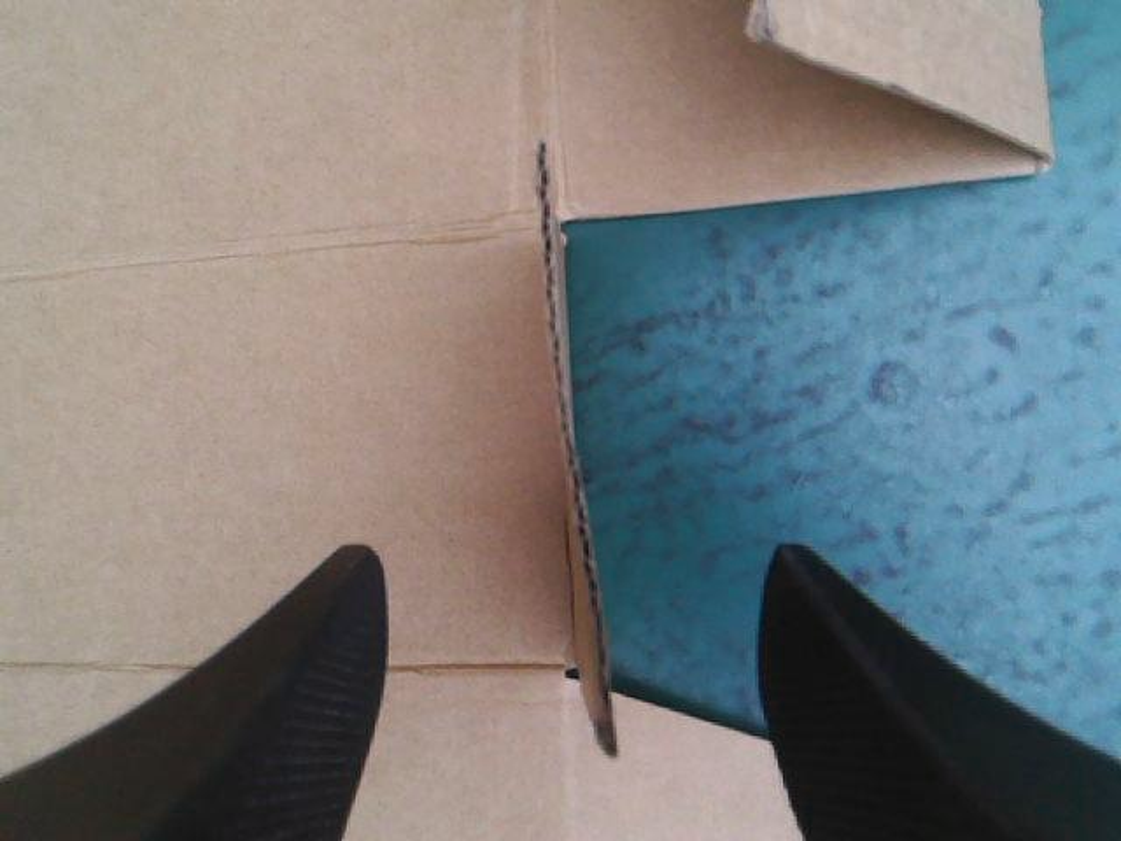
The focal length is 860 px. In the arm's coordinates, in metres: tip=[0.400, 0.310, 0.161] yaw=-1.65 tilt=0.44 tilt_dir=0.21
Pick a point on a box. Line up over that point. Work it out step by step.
Box: pixel (277, 354)
Spot straight below the gripper: (607, 541)
Error right in the picture ≈ -0.081 m
Error up in the picture ≈ 0.042 m
Picture right, in the arm's axes = (cos(yaw), sin(yaw)) = (cos(-1.65), sin(-1.65)) = (-0.079, -0.997)
Picture up, in the arm's axes = (-sin(yaw), cos(yaw)) = (0.997, -0.079)
Move = error right × picture right + error up × picture up = -0.081 × (-0.079, -0.997) + 0.042 × (0.997, -0.079) = (0.048, 0.077) m
Goal = tip + move = (0.400, 0.310) + (0.048, 0.077) = (0.448, 0.387) m
Distance to move = √(0.048² + 0.077²) = 0.091 m
Lined up already (within 0.02 m)? 0.091 ≥ 0.02, so no
